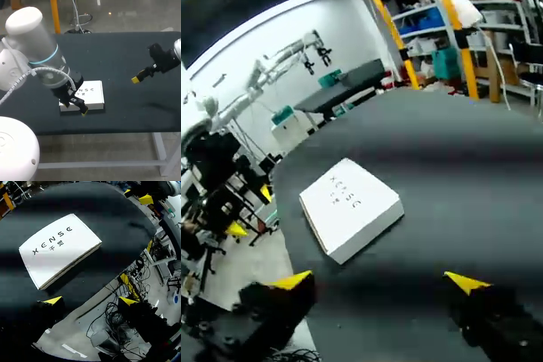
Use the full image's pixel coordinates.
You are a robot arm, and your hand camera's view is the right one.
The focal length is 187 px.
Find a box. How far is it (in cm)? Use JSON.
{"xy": [349, 209], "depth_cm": 31.7}
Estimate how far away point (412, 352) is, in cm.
17.6
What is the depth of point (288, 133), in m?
2.523
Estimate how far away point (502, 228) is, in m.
0.232
